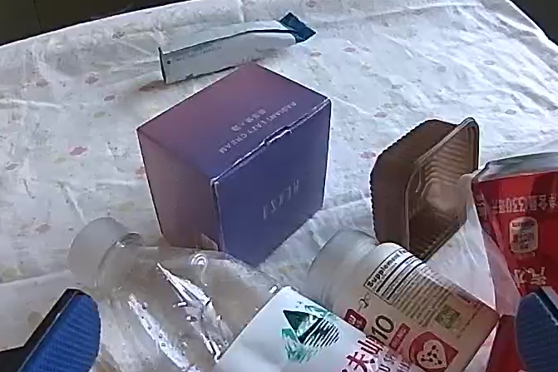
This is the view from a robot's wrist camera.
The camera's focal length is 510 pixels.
**Which side of the small white bottle seen at (405, 314), left or right from the camera's view, is nearer to the white tube for a hand to reach in?
[A] right
[B] left**
[B] left

**If this photo were flipped horizontally, left to right, would the small white bottle seen at (405, 314) be on the right or left side of the white tube?
[A] left
[B] right**
[A] left

